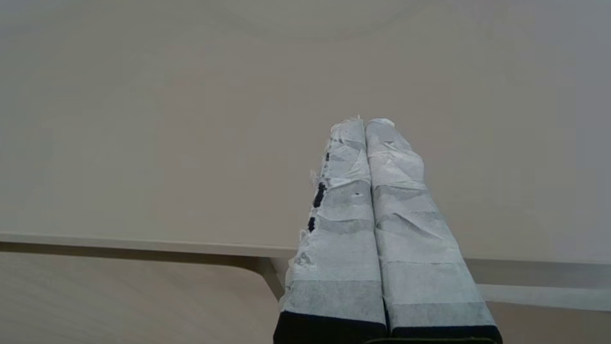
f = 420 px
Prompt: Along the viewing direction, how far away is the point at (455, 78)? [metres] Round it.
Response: about 0.31 metres

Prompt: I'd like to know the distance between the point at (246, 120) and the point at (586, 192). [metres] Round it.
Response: about 0.23 metres

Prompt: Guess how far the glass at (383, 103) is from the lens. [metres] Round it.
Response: not in view

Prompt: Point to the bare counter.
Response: (174, 115)

